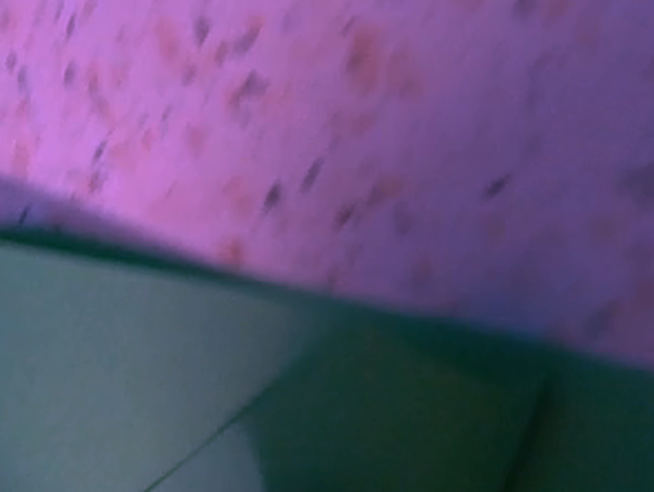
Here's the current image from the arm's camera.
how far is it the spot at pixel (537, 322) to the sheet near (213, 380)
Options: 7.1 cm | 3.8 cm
3.8 cm

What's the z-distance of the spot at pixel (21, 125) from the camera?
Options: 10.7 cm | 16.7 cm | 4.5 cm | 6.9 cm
10.7 cm

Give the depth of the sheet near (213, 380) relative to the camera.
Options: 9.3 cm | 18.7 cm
9.3 cm

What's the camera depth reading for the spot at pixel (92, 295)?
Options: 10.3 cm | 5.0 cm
10.3 cm

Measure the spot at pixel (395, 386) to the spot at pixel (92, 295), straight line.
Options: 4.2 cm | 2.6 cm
4.2 cm

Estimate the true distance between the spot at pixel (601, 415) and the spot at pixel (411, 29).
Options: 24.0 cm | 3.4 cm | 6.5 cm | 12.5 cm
3.4 cm

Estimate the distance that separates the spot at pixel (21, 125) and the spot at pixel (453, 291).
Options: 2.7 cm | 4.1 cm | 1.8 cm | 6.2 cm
6.2 cm

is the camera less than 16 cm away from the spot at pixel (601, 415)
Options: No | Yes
Yes

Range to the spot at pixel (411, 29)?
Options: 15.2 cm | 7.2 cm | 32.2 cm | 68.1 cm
7.2 cm

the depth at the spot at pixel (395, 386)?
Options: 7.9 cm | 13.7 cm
7.9 cm

